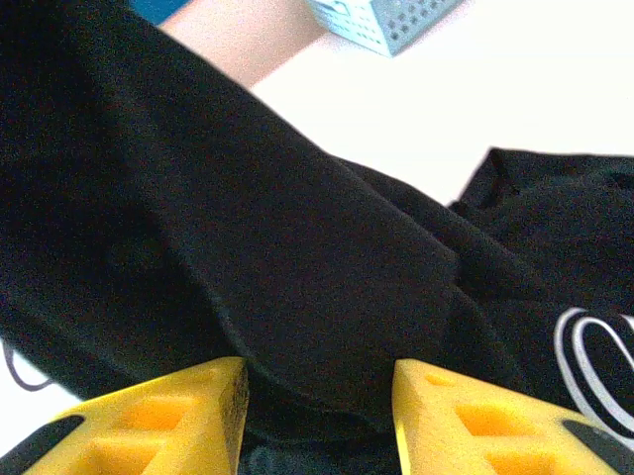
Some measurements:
Say the depth of pixel <131, 135>. (Unit: cm) Answer: 6.8
Can you tell if the black cloth t-shirt near <298, 228> is closer to the camera than pixel <618, 125>? Answer yes or no. Answer: Yes.
dist pixel <351, 204> to pixel <413, 254> in cm? Answer: 2.5
How far do you reckon pixel <131, 135> is from the black cloth t-shirt near <298, 228> in cm? Answer: 3.8
Could you estimate how far pixel <413, 254> is from the camera in cm? Answer: 10.5
How far does the camera sit from pixel <103, 388> in cm? Answer: 9.3
What's the z-distance of pixel <404, 442> from the camera in cm? Answer: 8.3
Judging from the image, how far is pixel <618, 125> from pixel <103, 388> in cm? Answer: 38.1
